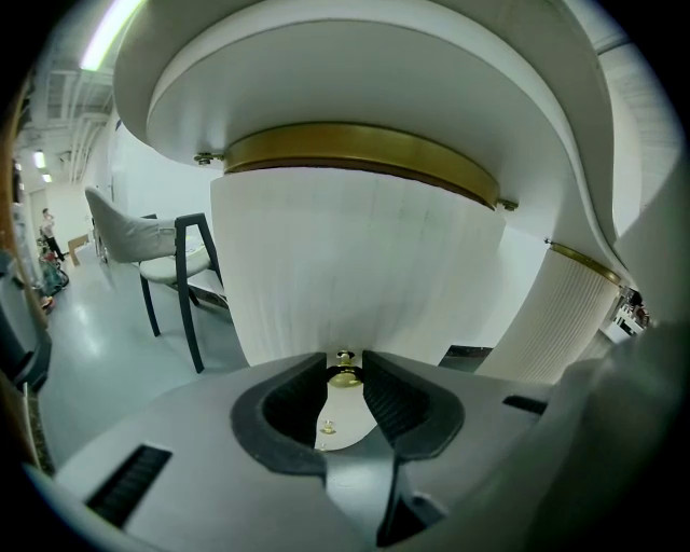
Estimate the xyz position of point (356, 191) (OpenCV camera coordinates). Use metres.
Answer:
(0.007, -0.043, 0.080)

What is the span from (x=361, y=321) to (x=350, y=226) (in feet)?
0.200

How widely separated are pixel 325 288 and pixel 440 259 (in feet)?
0.249

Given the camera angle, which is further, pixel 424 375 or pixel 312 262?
pixel 312 262

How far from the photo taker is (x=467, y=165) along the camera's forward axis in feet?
0.308

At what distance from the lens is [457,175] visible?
0.096m

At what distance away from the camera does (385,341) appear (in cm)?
10.9

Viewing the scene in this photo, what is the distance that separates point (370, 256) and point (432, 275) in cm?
4.4

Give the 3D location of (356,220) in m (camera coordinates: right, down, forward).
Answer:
(0.007, -0.029, 0.086)

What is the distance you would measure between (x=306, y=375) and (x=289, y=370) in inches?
0.45

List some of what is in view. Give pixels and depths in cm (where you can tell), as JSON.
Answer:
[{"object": "small brass knob", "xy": [343, 375], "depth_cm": 10.4}, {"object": "chair", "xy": [162, 253]}]

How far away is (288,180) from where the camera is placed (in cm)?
8.2

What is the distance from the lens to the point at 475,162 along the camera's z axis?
0.093 meters

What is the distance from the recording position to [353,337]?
4.28 inches

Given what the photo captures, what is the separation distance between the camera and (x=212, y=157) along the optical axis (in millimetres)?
125

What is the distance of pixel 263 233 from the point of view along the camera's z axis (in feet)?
0.315

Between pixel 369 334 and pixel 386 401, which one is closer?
pixel 386 401
